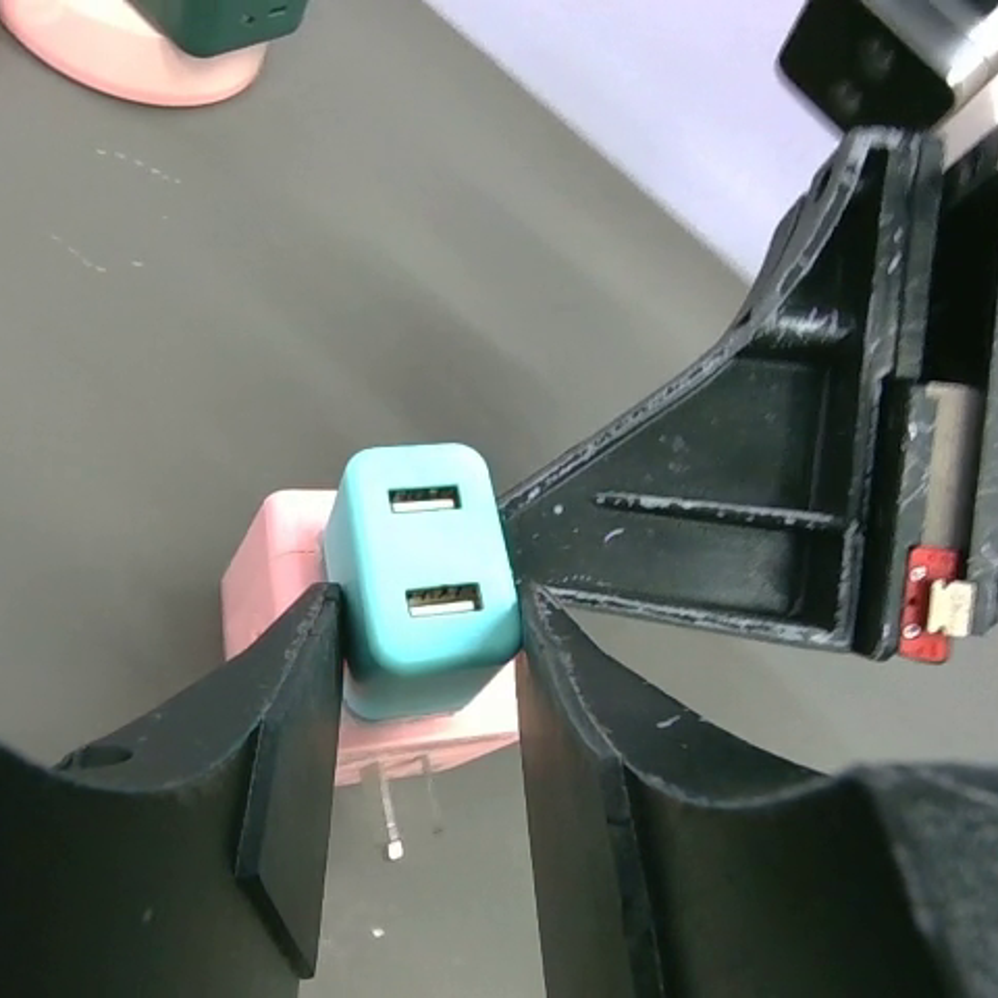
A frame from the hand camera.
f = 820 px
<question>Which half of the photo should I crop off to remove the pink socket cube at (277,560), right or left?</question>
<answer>Left</answer>
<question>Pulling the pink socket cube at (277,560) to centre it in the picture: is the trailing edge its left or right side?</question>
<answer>Left</answer>
